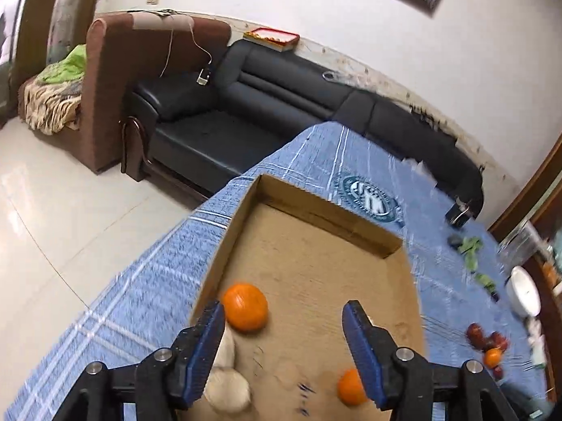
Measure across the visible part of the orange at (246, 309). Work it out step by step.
Physical size ≈ 3.9 cm
Edge pixels: (239, 282), (253, 333)
Size in pixels = √((253 - 239)² + (333 - 282)²) = 53 px
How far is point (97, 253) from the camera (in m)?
0.894
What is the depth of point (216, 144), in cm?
104.6
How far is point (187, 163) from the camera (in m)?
1.017
